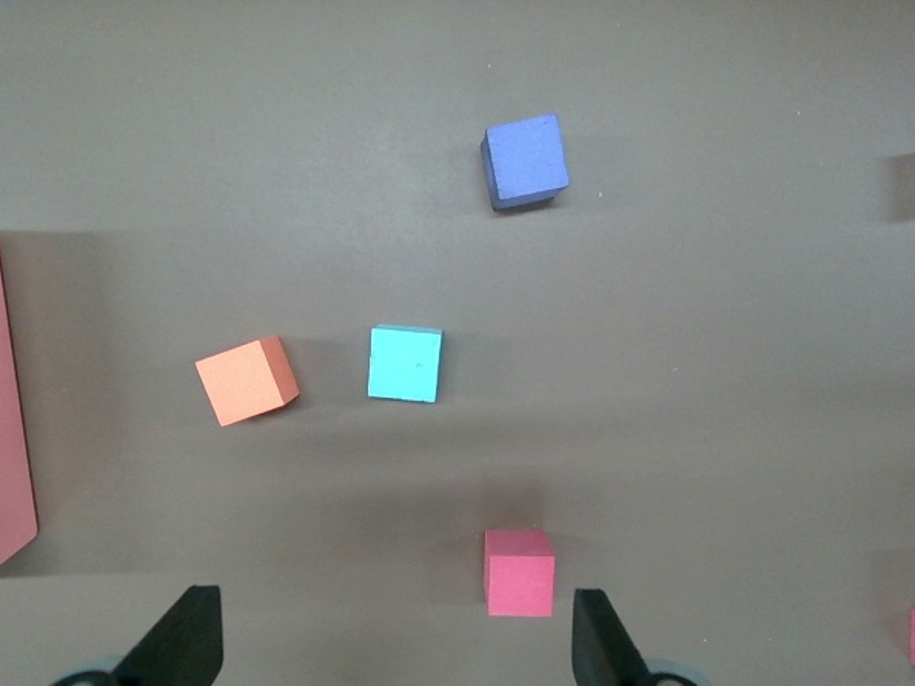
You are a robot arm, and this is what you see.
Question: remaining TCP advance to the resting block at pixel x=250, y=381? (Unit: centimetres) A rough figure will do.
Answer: Approx. 35 cm.

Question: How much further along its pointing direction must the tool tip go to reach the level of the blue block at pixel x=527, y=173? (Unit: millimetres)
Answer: About 337 mm along the axis.

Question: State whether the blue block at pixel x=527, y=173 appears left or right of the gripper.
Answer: From what I can see, right.

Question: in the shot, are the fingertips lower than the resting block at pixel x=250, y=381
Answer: Yes.

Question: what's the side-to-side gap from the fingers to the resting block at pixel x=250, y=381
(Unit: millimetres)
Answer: Around 150 mm to the left.

